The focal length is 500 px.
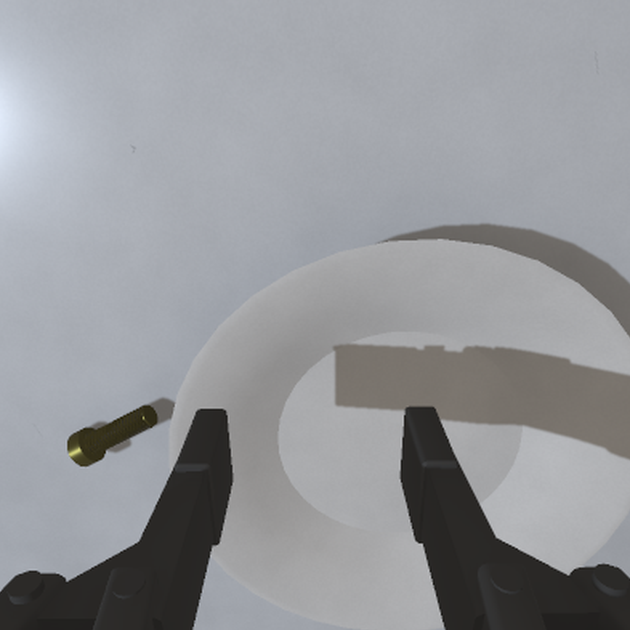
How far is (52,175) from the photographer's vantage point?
141 millimetres

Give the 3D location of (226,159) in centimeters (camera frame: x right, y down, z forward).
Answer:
(-2.5, -4.3, 13.9)

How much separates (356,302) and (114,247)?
0.241 feet

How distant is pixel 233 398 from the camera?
15.2 centimetres

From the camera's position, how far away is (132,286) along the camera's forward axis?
0.501 feet

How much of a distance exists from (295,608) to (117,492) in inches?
3.08

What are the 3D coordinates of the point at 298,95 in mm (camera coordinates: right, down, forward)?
(-4, -57, 133)

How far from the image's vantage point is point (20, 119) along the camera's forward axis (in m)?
0.135

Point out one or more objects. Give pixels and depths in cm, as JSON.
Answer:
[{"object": "bolt", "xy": [98, 441], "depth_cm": 16.3}, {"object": "plate", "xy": [343, 396], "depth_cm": 16.2}]

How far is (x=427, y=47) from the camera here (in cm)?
12.8

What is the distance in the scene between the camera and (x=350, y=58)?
12.9 centimetres

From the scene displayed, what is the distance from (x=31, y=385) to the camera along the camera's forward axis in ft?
0.546

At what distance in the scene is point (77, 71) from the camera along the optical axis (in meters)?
0.131
